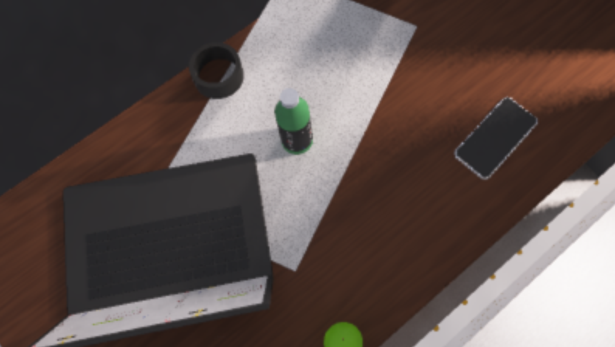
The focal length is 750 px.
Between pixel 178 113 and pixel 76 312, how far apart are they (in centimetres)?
38.2

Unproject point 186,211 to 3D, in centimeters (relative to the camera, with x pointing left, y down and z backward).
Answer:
(20.6, 6.4, -131.4)

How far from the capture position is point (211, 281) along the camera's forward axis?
1.269 m

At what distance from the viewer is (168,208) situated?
131.8cm

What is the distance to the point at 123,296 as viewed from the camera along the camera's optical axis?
4.167ft

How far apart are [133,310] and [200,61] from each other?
1.551 feet

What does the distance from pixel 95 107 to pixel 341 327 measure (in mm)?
1058

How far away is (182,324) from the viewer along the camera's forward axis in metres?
1.061

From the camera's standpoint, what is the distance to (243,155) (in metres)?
1.344

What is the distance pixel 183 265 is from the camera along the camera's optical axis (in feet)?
4.201

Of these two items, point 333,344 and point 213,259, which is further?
point 213,259

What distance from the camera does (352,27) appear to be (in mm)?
1437

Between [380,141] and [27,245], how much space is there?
632mm

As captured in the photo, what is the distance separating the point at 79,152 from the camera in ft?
4.523

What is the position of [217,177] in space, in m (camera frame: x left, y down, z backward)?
(0.157, 0.006, -1.332)
